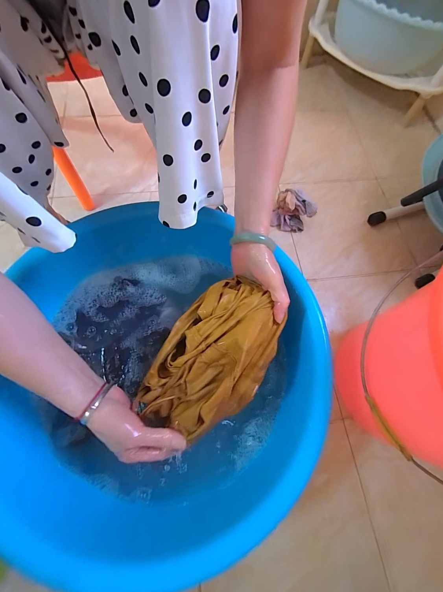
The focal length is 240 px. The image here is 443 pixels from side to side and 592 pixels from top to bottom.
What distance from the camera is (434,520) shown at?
40.7 cm

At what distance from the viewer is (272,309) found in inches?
13.10

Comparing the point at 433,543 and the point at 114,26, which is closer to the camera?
the point at 114,26

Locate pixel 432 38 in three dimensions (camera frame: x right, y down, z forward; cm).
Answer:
(56.0, -68.2, 63.5)

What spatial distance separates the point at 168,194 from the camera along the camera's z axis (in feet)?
0.928

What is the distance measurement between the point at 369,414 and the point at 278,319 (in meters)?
0.297

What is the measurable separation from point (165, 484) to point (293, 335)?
11.58 inches

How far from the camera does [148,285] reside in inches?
19.08

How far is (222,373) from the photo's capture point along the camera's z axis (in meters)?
0.312

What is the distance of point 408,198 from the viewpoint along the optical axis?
50.5 centimetres

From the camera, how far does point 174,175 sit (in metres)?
0.264

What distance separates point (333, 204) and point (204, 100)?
21.88 inches

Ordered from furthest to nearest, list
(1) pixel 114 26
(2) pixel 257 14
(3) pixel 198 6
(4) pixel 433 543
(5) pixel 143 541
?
1. (4) pixel 433 543
2. (5) pixel 143 541
3. (2) pixel 257 14
4. (1) pixel 114 26
5. (3) pixel 198 6

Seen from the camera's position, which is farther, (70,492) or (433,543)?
(433,543)

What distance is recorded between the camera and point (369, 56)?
683mm

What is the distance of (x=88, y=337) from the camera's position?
421 mm

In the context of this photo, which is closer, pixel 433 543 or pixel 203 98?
pixel 203 98

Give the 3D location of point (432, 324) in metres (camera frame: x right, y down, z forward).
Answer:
(0.207, 0.028, 0.236)

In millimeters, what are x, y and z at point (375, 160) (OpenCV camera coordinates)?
(461, -406, 720)

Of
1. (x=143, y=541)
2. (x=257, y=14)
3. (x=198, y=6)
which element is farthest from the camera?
(x=143, y=541)

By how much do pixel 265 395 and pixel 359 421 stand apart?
0.212 meters

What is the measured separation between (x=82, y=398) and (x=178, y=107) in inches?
12.47

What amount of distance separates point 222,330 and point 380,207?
63.4 centimetres
